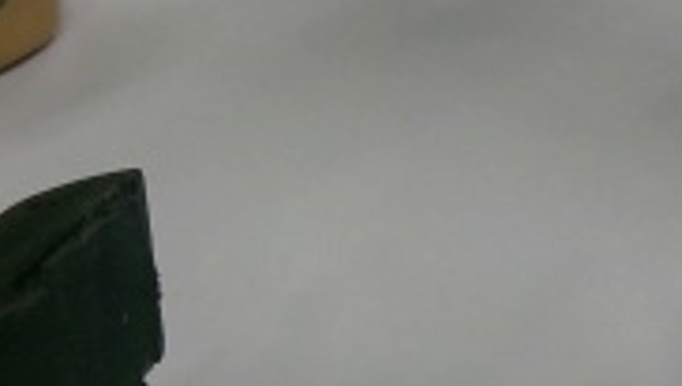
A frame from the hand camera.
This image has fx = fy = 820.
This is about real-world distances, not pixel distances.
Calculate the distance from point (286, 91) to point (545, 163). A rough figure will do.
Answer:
9 centimetres
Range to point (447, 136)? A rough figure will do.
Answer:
27 centimetres
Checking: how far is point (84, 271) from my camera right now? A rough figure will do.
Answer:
8 centimetres
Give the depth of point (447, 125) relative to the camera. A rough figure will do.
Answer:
28 centimetres
